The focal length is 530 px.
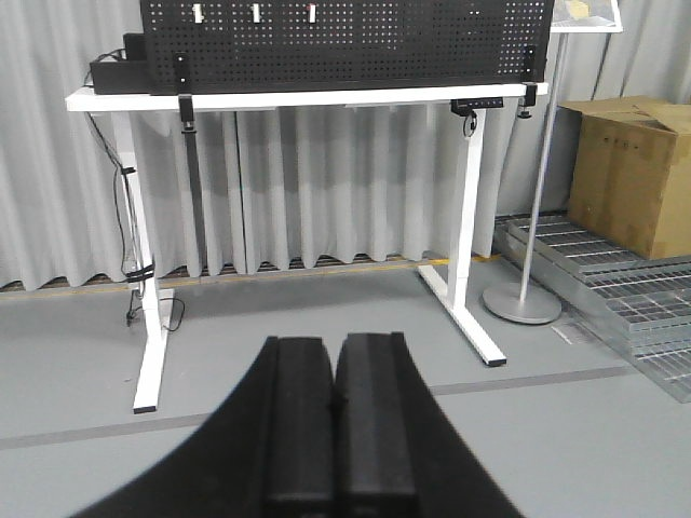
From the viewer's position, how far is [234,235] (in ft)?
6.843

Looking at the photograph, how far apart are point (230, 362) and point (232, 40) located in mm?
956

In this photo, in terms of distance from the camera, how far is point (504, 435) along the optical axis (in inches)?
54.19

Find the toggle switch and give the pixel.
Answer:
[311,14]

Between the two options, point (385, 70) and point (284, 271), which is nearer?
point (385, 70)

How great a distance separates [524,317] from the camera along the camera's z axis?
1.877 m

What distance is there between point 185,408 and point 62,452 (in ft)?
1.005

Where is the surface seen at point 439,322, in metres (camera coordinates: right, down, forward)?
(0.376, 0.307, 1.885)

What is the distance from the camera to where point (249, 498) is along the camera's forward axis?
0.068 metres

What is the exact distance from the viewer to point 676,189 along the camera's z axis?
1.769m

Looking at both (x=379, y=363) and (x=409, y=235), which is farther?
(x=409, y=235)

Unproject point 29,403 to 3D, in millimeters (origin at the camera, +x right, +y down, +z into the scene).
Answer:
(-843, 466, 1486)

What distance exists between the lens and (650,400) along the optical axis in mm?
1505

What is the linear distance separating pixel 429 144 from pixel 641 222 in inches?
31.67

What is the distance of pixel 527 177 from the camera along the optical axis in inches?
96.05

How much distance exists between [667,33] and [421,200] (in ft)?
4.141

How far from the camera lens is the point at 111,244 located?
203.9cm

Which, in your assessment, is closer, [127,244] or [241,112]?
[241,112]
